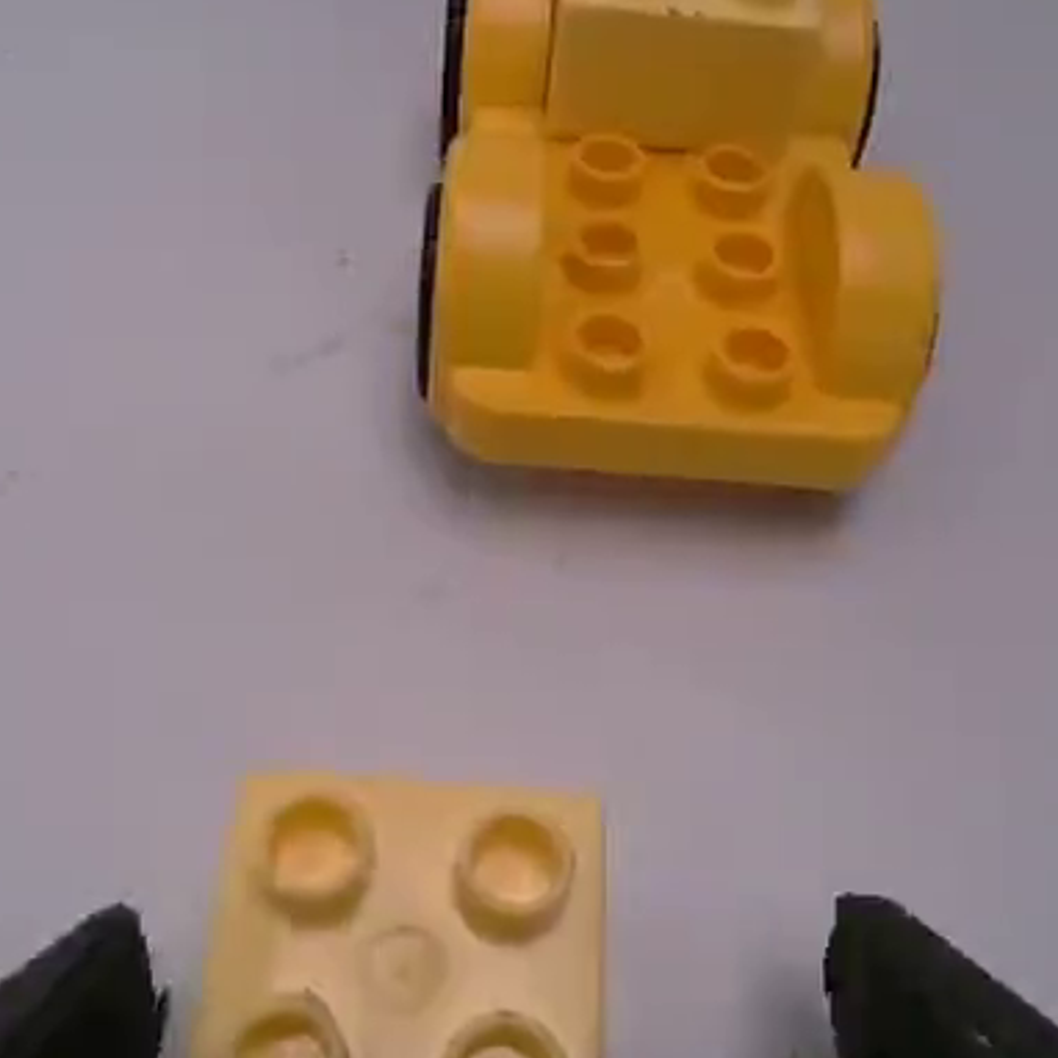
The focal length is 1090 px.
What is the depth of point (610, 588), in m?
0.130
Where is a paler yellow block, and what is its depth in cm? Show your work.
Pixel: (397, 1037)
Opposite edges: (203, 998), (599, 998)
Apparent size = 599 - 203 = 396 px
Actual size ≈ 3.1 cm
Distance from the camera = focal length · actual size / apparent size = 1090 · 3.1 / 396 = 8.5 cm
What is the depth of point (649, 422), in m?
0.119
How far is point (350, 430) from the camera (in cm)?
14.0
